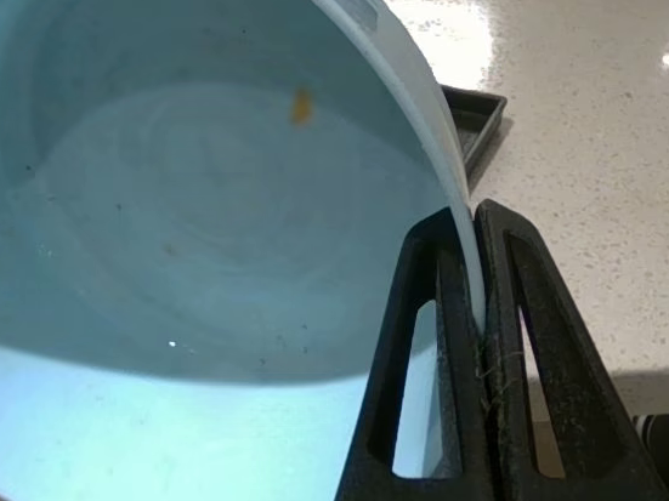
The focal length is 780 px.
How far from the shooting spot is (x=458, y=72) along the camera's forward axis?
0.544 m

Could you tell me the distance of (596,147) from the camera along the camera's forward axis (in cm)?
47.3

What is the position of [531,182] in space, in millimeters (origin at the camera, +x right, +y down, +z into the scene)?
(116, -40, 454)

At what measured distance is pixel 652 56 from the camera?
54.5cm

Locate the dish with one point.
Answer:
[88, 188]

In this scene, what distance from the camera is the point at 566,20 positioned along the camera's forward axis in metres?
0.590

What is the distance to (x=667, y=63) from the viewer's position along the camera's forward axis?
1.766 feet

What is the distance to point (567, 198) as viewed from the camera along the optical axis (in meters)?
0.441

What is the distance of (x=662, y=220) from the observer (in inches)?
16.65

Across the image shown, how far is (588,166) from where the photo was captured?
461 mm
